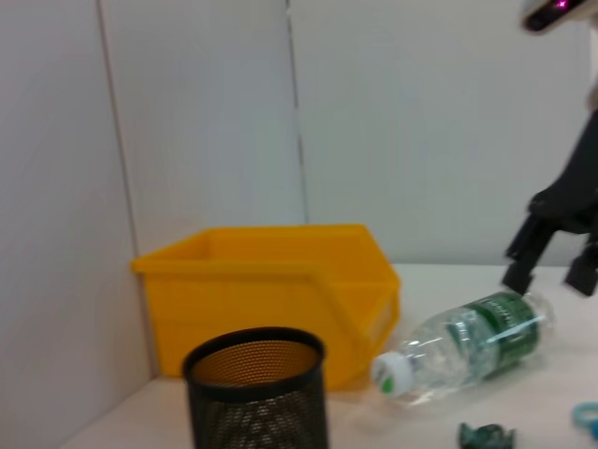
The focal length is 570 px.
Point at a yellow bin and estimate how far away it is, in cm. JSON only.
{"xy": [271, 282], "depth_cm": 47.6}
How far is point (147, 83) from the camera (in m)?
0.55
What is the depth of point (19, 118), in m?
0.42
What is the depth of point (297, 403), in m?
0.30
